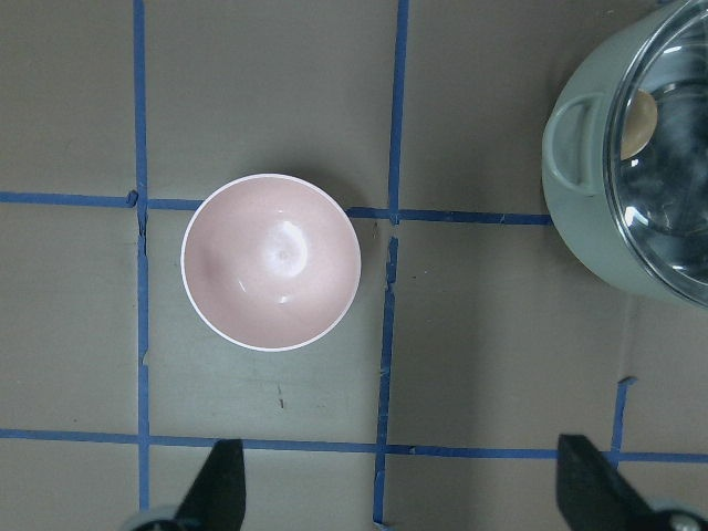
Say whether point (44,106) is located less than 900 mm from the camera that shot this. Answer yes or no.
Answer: yes
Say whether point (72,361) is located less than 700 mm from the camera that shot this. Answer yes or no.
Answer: yes
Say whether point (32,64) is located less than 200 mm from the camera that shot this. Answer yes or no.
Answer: no
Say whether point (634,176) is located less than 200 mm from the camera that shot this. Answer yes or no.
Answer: no
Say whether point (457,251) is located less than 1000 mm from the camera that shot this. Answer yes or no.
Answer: yes
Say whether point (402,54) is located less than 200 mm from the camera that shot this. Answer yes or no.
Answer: no
